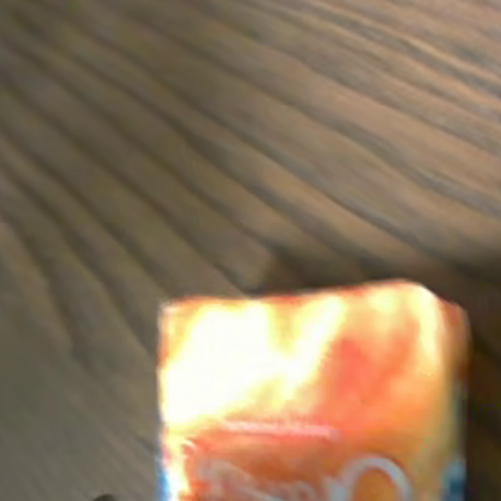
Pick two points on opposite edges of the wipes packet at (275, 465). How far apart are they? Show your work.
Physical size ~ 5.0 cm
Edge pixels: (165, 464), (463, 468)
Size in the image = sqrt((463 - 165)**2 + (468 - 464)**2) = 298 px
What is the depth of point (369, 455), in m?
0.09
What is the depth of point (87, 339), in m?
0.16
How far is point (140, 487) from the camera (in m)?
0.15
